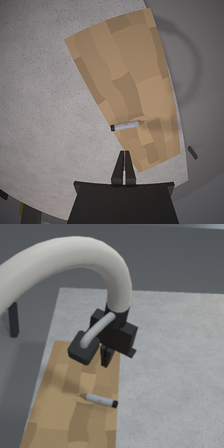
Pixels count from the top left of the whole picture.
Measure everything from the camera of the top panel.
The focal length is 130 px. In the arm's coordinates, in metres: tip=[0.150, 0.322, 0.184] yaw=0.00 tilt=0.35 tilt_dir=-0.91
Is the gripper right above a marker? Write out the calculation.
Marker: pixel (126, 125)
Going straight down, the gripper lands at: (111, 104)
Gap right in the picture ≈ 0.036 m
Gap up in the picture ≈ -0.062 m
Picture right, in the arm's axes = (cos(yaw), sin(yaw)) = (cos(0.00), sin(0.00)) = (1.000, 0.000)
Picture up, in the arm's axes = (-sin(yaw), cos(yaw)) = (0.000, 1.000)
Move = gap right × picture right + gap up × picture up = 0.036 × (1.000, 0.000) + (-0.062) × (0.000, 1.000) = (0.036, -0.062) m
Target = tip + move = (0.150, 0.322) + (0.036, -0.062) = (0.186, 0.260) m
Length of the move = √(0.036² + (-0.062)²) = 0.072 m
Lined up (within 0.02 m)? 0.072 ≥ 0.02, so no
